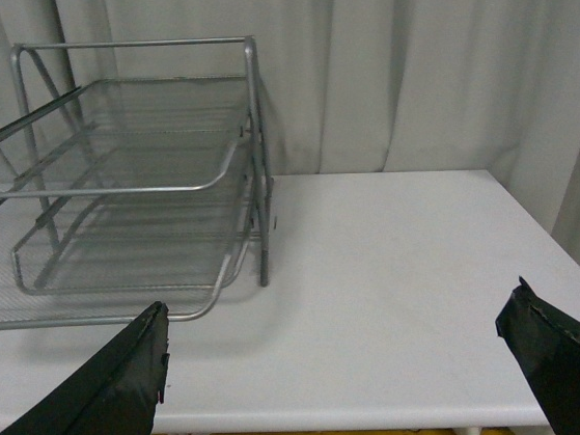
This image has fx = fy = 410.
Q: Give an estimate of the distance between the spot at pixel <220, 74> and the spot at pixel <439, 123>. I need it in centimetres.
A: Around 37 cm.
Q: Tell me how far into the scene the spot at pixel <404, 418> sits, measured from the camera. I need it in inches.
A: Around 14 in.
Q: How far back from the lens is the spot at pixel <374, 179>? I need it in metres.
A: Around 0.73 m.
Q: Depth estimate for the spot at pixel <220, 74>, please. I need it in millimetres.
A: Around 634 mm.
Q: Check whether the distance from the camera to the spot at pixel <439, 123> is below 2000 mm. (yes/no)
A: Yes.
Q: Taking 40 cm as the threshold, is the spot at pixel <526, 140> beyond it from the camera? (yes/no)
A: Yes.
